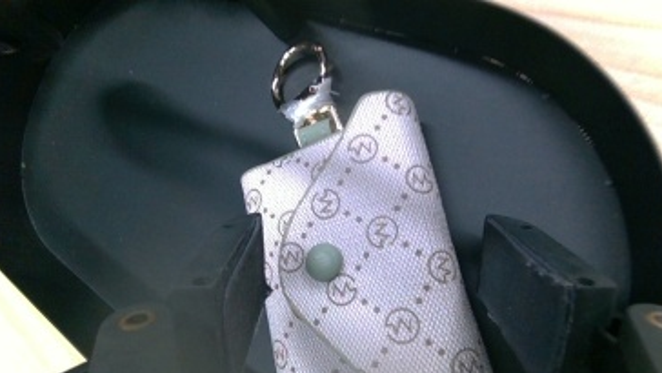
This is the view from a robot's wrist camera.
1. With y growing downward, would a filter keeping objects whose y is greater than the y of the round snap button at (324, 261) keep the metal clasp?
no
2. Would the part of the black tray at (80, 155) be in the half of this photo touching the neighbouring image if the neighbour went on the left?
yes
